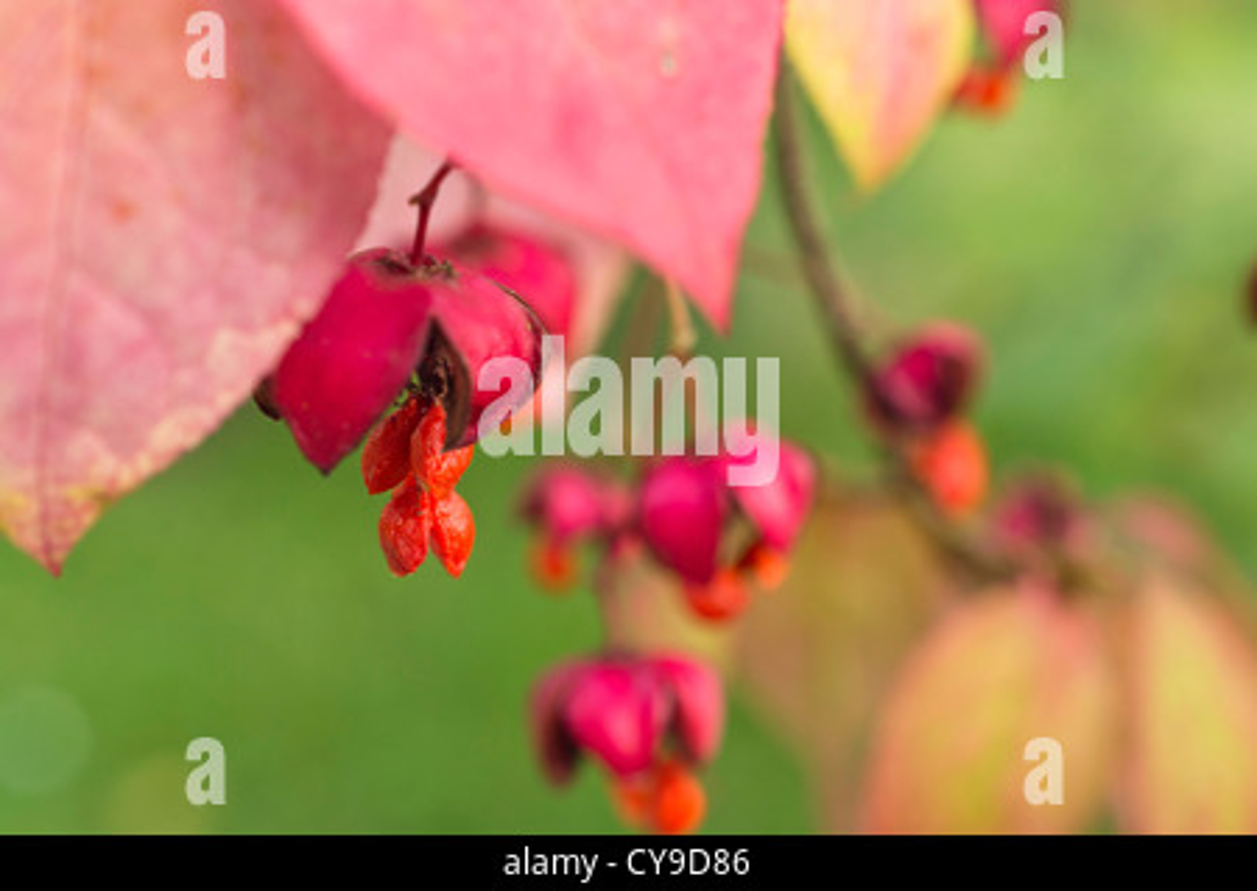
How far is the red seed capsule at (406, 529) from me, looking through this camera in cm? about 14.6 cm
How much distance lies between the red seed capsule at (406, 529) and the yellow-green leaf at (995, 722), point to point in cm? about 8.7 cm
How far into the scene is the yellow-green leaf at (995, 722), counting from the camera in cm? about 21.7 cm
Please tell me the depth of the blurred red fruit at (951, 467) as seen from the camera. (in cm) about 22.2 cm
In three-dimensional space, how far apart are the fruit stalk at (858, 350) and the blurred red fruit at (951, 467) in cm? about 1.4 cm
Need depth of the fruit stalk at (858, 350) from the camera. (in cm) about 22.0 cm
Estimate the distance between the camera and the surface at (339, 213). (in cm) about 13.6 cm
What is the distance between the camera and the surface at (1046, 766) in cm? about 21.4 cm
